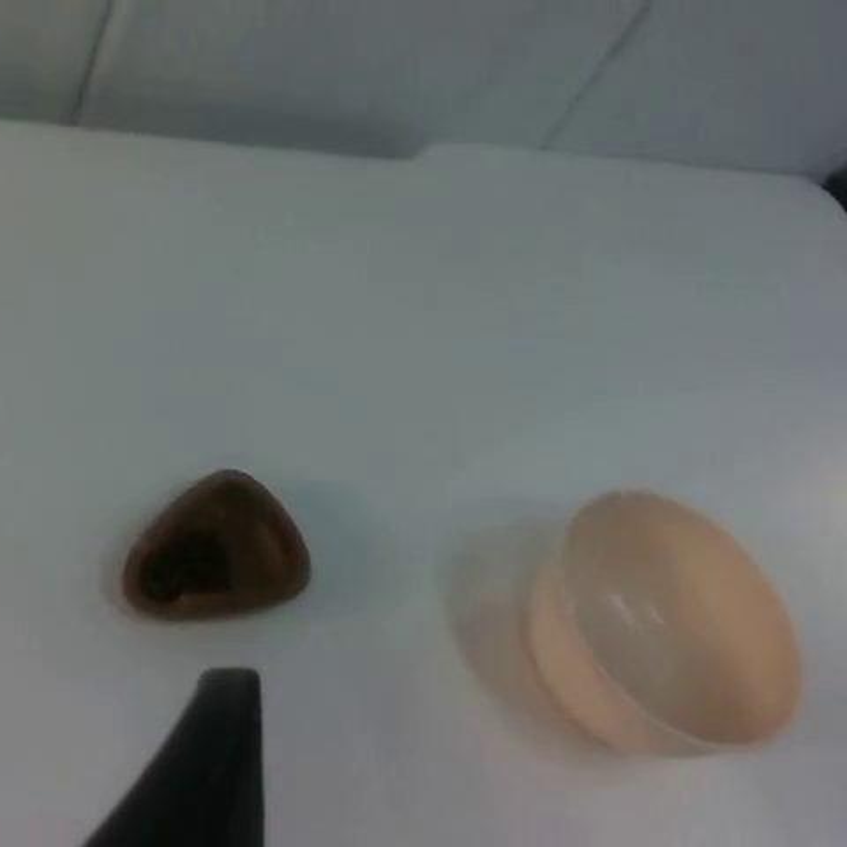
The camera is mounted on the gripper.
Width-wise, the bowl at column 660, row 630 comes in at 13.2 cm.
The camera sees the bowl at column 660, row 630 at a depth of 60.6 cm.
